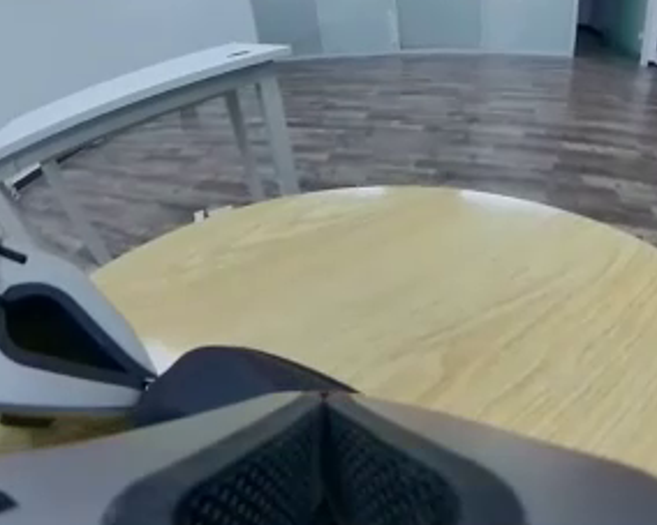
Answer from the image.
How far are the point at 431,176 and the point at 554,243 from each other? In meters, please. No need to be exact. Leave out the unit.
1.58
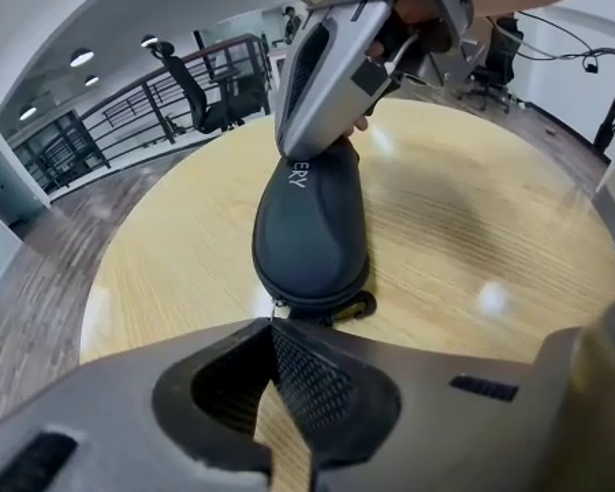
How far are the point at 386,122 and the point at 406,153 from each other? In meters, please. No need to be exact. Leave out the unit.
0.10
